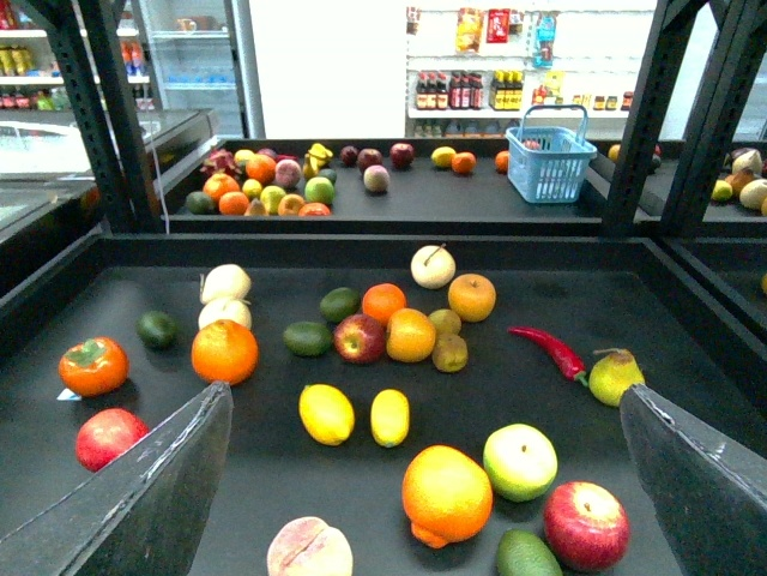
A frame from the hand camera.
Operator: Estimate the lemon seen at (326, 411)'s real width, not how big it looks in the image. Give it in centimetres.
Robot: 7.1
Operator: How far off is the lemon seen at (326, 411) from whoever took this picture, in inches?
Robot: 24.0
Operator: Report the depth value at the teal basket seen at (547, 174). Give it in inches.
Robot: 54.4
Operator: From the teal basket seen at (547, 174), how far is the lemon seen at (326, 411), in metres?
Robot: 1.069
